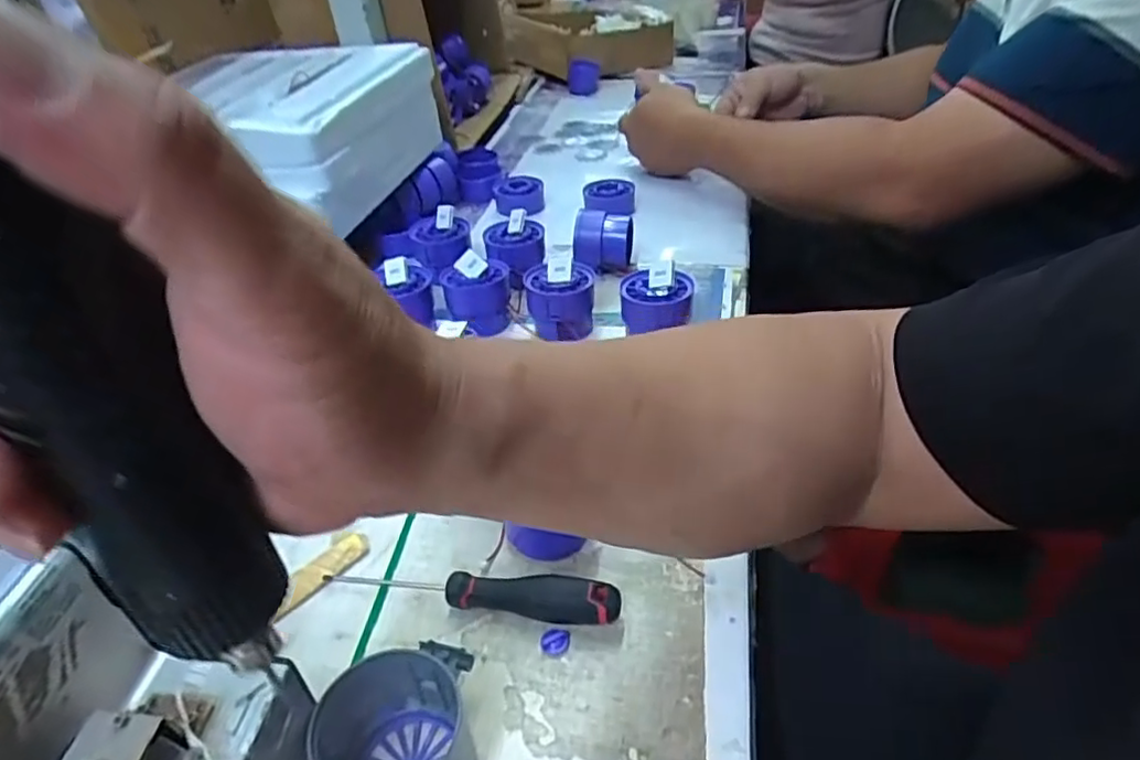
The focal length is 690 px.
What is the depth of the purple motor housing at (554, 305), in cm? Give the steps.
Edges: (558, 259), (558, 340)
Real span ≈ 6.6 cm
Span in pixels = 340 − 259 = 81 px
Distance = focal length × real span ÷ span in pixels = 690 × 6.6 ÷ 81 = 56.2 cm
